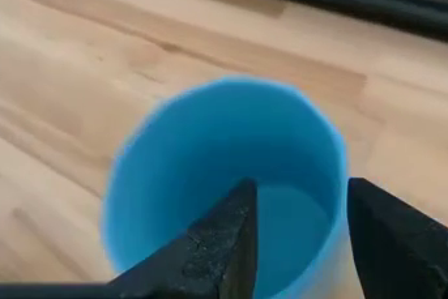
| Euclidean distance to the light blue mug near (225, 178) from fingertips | 11 centimeters |
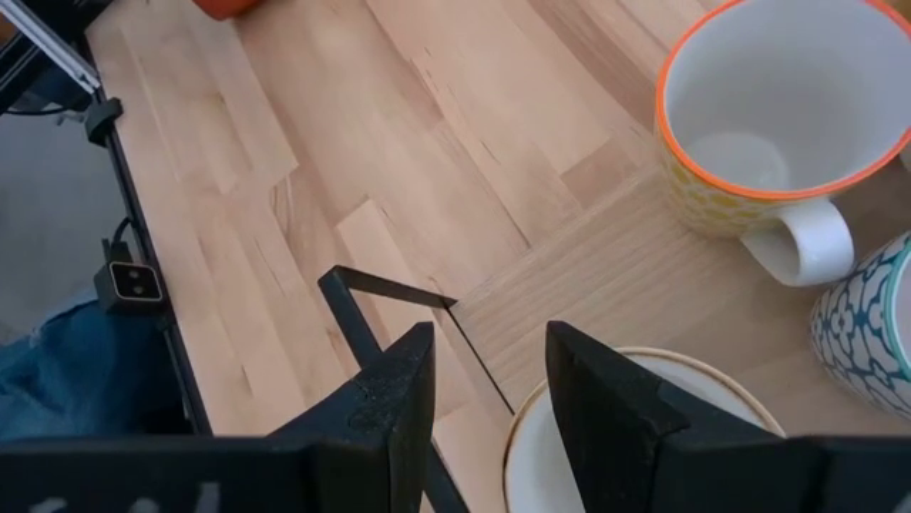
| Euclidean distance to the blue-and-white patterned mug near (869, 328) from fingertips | 14 centimeters |
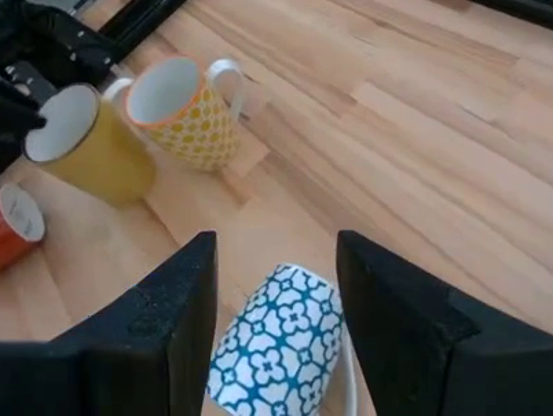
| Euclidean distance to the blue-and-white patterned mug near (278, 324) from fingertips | 20 centimeters |
